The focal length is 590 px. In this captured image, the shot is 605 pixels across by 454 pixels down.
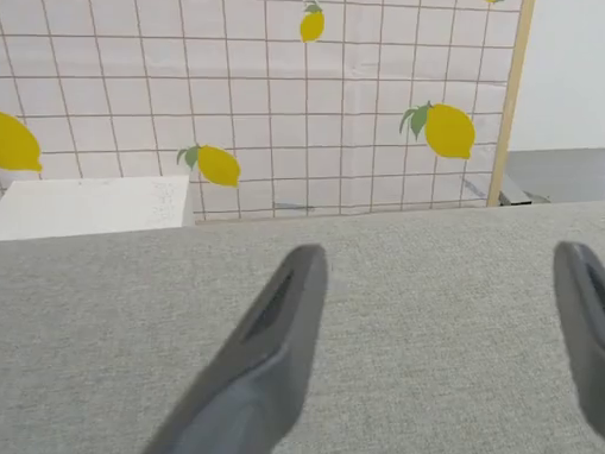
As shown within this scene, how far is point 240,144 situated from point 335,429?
66.1 centimetres

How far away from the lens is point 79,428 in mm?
230

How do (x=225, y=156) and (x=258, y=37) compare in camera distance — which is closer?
(x=258, y=37)

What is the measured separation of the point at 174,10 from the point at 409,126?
0.346 meters

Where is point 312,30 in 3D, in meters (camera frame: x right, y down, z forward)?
(0.013, -0.256, 0.767)

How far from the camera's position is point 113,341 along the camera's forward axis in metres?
0.271

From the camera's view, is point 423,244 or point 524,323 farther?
point 423,244

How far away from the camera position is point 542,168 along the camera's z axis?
3.827 ft

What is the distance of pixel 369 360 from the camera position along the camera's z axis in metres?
0.250

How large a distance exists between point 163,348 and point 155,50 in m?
0.584

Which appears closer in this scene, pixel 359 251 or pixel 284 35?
pixel 359 251

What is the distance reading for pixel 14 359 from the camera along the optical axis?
0.869ft

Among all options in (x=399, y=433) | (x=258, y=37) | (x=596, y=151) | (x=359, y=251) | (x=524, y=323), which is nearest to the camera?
(x=399, y=433)

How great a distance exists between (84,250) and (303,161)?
55.0cm

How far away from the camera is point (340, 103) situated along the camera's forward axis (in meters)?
0.823

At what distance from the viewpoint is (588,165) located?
3.920 ft

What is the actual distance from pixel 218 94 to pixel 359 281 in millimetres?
558

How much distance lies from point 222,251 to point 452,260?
0.125m

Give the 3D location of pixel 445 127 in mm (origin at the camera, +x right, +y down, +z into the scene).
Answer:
(212, -151, 856)

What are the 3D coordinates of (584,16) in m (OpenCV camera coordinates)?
(0.493, -0.377, 0.961)

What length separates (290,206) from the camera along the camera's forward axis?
882mm

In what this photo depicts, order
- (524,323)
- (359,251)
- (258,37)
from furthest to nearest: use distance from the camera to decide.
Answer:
1. (258,37)
2. (359,251)
3. (524,323)

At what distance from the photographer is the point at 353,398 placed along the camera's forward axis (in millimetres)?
232
